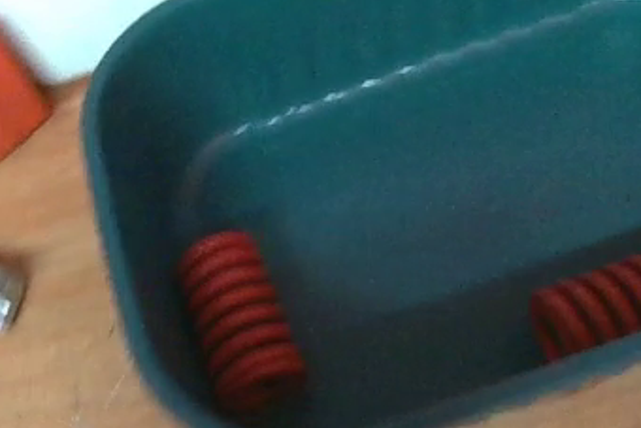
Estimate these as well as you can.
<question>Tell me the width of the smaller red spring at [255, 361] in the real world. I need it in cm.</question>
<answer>2.7 cm</answer>
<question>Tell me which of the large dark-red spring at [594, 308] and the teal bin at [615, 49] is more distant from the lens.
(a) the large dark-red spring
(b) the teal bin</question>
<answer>(b)</answer>
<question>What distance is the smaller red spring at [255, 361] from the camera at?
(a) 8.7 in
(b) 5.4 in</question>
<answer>(a)</answer>
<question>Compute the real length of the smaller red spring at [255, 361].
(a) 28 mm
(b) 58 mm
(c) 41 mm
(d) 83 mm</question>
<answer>(b)</answer>
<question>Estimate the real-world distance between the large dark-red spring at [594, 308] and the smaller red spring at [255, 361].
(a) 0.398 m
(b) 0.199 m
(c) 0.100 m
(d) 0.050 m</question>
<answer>(c)</answer>
